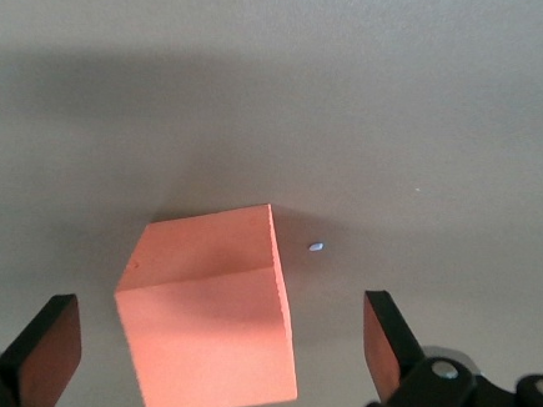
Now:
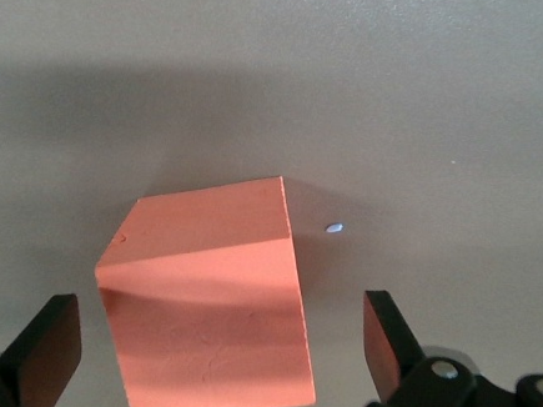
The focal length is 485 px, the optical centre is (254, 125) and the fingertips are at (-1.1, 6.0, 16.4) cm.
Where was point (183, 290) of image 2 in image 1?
[187, 310]
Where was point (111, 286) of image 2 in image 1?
[128, 307]
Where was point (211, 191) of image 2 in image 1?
[209, 218]
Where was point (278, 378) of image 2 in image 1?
[266, 378]
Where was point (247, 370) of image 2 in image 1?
[241, 371]
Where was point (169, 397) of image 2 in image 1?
[176, 395]
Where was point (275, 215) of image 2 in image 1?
[262, 243]
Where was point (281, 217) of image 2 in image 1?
[268, 246]
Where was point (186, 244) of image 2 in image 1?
[189, 271]
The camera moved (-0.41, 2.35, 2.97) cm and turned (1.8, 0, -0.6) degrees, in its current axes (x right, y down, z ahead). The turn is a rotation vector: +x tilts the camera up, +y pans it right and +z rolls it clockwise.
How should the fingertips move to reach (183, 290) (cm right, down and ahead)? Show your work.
Same point in image 1: (187, 310)
Lens distortion: small
With the camera's turn undone = (187, 310) rotated by (-1.8, 0, 0.6) degrees = (184, 327)
Disparity in y = 327 - 290 = 37 px
Pixels from centre = 327 - 125 = 202 px
Depth = (focal length · move down - pixels from centre · move ahead) / disparity = (485 · 2.35 - 202 · 2.97) / 37 = (1139.75 - 599.94) / 37 = 539.81 / 37 = 14.6 cm
Right of the camera = (x - centre x) · depth / focal length = (183 - 254) · 14.6 / 485 = -2.1 cm
Down from the camera = (y - centre y) · depth / focal length = (290 - 125) · 14.6 / 485 = 5.0 cm
Offset = (right, down, depth) - fingertips = (-2.1, 5.0, 14.6) - (-1.1, 6.0, 16.4) = (-1.0, -1.0, -1.8) cm
Between the fingers? maybe
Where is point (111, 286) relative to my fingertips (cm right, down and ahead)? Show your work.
Same point in image 1: (128, 307)
Lens distortion: small
With the camera's turn undone = (128, 307) rotated by (-1.8, 0, 0.6) degrees = (124, 323)
Disparity in y = 323 - 286 = 37 px
Pixels from centre = 323 - 125 = 198 px
Depth = (focal length · move down - pixels from centre · move ahead) / disparity = (485 · 2.35 - 198 · 2.97) / 37 = (1139.75 - 588.06) / 37 = 551.69 / 37 = 14.9 cm
Right of the camera = (x - centre x) · depth / focal length = (111 - 254) · 14.9 / 485 = -4.4 cm
Down from the camera = (y - centre y) · depth / focal length = (286 - 125) · 14.9 / 485 = 4.9 cm
Offset = (right, down, depth) - fingertips = (-4.4, 4.9, 14.9) - (-1.1, 6.0, 16.4) = (-3.3, -1.1, -1.5) cm
Between the fingers? maybe
